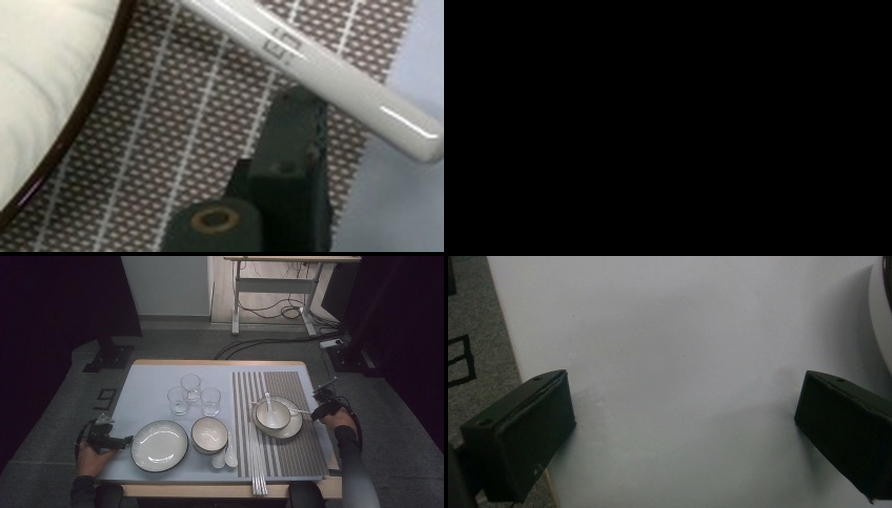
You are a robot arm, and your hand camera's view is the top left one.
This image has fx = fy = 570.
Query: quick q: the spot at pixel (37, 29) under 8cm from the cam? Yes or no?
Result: No.
